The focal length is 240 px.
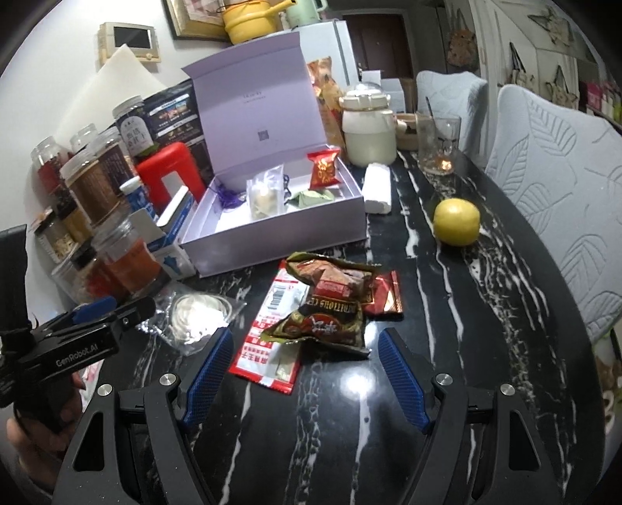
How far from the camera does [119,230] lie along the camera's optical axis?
9.39 inches

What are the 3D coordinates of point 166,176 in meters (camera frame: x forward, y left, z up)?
(0.309, 0.216, 0.137)

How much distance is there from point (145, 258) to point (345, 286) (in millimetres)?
277

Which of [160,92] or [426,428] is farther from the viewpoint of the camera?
[160,92]

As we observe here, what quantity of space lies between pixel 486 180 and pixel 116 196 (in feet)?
2.006

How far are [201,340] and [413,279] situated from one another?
0.224 m

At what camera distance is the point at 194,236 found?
296 mm

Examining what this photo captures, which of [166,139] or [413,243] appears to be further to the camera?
[166,139]

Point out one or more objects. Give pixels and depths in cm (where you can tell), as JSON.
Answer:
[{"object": "white roll", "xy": [378, 188], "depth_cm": 32.1}, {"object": "lemon", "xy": [456, 222], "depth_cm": 21.1}, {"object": "red packet", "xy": [324, 168], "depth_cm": 33.7}, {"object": "crumpled brown packets", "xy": [331, 307], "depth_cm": 16.9}, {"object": "red sachet", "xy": [264, 353], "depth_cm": 19.6}, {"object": "clear pouch", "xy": [266, 194]}]

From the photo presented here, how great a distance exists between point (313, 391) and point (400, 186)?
0.330 m

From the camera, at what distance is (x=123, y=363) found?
0.715ft

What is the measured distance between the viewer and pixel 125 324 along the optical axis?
0.138 m

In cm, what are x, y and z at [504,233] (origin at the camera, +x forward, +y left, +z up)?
(23.6, -26.3, 4.2)

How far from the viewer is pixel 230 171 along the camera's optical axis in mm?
414

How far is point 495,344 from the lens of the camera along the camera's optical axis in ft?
0.502

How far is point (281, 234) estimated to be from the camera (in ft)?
0.877

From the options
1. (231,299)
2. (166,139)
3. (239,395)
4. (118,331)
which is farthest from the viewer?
(166,139)

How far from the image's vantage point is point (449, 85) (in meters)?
0.501
